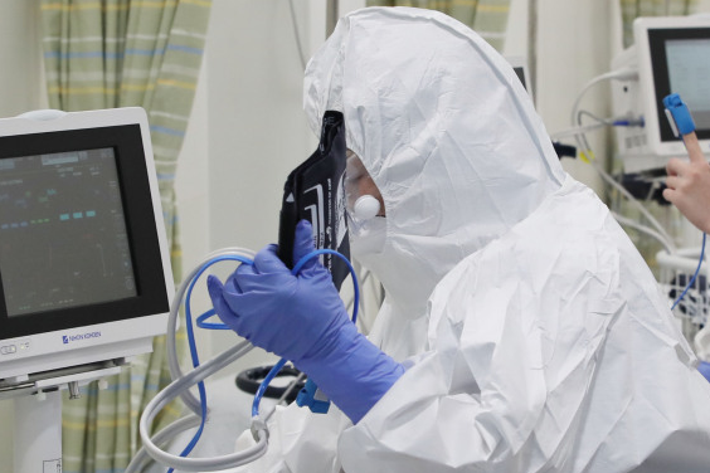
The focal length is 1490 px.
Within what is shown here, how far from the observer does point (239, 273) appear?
4.56 ft

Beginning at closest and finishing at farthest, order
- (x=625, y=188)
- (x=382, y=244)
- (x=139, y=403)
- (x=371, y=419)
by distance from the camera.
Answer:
1. (x=371, y=419)
2. (x=382, y=244)
3. (x=139, y=403)
4. (x=625, y=188)

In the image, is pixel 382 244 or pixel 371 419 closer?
pixel 371 419

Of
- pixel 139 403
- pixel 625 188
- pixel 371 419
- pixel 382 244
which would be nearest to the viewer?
pixel 371 419

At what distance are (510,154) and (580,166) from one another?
392cm

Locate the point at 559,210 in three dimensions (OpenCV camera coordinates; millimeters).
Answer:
(212, -27, 1538)

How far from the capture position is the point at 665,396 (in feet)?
4.80

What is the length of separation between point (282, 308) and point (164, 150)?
66.0 inches

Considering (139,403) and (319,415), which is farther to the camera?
(139,403)

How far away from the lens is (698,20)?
4.12 m

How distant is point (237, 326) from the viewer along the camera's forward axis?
141 centimetres

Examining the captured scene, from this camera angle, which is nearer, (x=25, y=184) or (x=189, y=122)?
(x=25, y=184)

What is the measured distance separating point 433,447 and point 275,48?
260 cm

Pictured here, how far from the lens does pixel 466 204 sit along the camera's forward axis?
1525 millimetres

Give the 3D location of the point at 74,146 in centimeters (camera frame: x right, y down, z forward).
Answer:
(-32, -10, 170)

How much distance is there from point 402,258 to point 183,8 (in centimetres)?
151

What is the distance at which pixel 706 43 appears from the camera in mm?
4115

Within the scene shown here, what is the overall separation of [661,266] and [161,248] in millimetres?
2646

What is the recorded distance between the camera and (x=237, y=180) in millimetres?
3807

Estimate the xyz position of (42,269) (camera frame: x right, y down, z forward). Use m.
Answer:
(-0.34, 0.04, 1.65)

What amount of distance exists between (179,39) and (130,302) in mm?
1332

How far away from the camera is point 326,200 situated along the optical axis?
148cm

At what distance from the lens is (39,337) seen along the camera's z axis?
1627 mm
